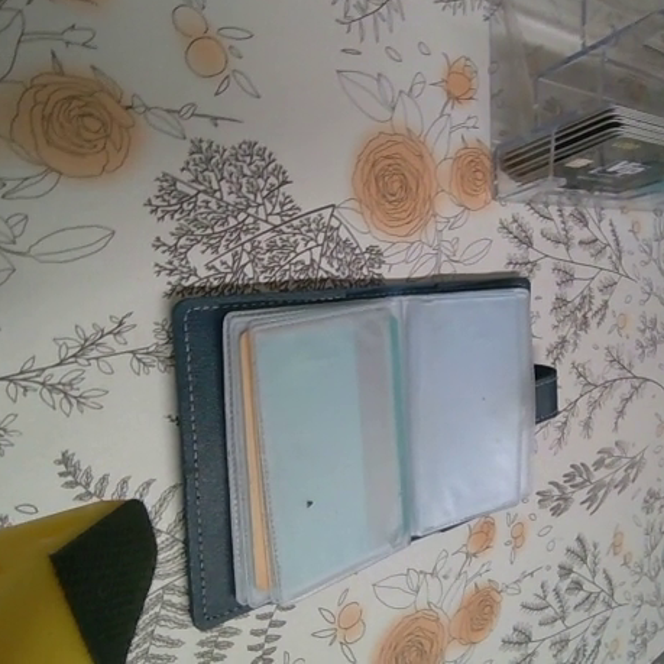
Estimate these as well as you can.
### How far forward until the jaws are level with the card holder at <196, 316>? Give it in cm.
7.8 centimetres.

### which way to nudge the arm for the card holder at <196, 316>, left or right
I'd say left.

